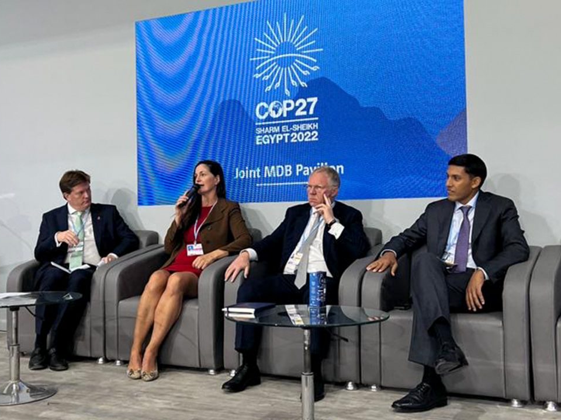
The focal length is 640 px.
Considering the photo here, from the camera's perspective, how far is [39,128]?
5.60 meters

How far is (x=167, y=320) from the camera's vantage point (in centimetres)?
391

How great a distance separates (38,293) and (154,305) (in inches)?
26.8

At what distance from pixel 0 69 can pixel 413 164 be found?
3859mm

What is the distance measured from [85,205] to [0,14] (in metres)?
2.28

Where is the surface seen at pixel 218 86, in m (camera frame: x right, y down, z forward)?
(-0.47, -0.95, 4.89)

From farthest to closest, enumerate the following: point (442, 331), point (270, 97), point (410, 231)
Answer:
1. point (270, 97)
2. point (410, 231)
3. point (442, 331)

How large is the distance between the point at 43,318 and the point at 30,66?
250 centimetres

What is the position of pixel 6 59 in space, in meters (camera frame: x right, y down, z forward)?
(-2.44, -1.34, 5.75)

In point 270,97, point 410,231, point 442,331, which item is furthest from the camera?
point 270,97

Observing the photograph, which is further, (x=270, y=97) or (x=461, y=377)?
(x=270, y=97)

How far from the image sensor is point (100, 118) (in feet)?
17.5

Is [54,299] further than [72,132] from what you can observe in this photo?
No

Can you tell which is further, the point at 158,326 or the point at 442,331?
the point at 158,326

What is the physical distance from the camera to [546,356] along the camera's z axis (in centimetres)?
305

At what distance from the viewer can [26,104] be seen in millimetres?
5658

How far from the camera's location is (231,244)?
4.22m

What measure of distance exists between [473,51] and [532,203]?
1046 millimetres

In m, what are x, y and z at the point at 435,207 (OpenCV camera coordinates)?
(0.92, -0.02, 3.75)

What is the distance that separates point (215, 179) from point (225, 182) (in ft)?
1.23

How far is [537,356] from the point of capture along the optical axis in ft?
10.1

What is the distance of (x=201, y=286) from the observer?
12.7ft

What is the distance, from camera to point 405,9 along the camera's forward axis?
14.0 feet
